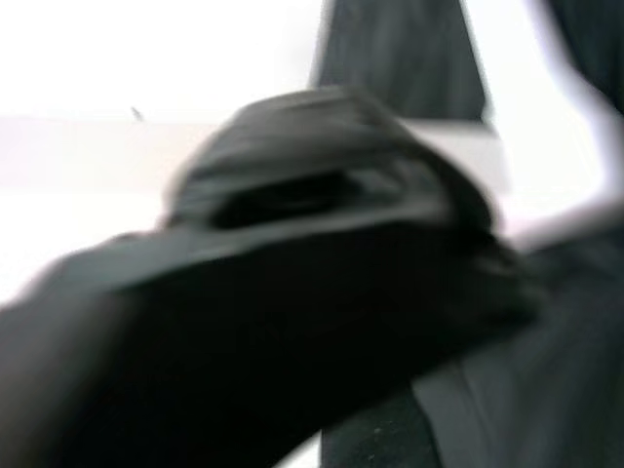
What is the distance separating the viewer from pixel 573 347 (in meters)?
0.18

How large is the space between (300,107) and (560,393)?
6.63 inches

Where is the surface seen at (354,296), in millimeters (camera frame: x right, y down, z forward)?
(9, 15, 90)

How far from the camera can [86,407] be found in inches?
4.15

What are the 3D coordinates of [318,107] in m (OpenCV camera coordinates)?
(0.001, -0.057, 0.180)

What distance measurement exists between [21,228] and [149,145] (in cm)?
3.7

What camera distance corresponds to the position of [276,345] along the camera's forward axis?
91 millimetres

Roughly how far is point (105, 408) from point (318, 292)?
7.0 cm

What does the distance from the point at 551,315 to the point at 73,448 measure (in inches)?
7.68

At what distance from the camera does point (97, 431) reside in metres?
0.10

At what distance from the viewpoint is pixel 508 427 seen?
174 mm

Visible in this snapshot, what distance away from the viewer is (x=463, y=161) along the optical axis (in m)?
0.10

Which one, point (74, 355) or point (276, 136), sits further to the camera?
point (276, 136)

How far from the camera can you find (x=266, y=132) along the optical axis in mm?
161

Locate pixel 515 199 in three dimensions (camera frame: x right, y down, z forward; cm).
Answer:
(5.3, -0.9, 10.4)

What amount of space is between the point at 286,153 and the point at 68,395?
0.10 m

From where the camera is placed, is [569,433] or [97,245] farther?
[569,433]

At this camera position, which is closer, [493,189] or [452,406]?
[493,189]

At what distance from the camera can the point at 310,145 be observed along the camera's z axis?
150 mm

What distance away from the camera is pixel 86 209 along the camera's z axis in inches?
3.79

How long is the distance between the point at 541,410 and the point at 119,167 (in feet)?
0.61
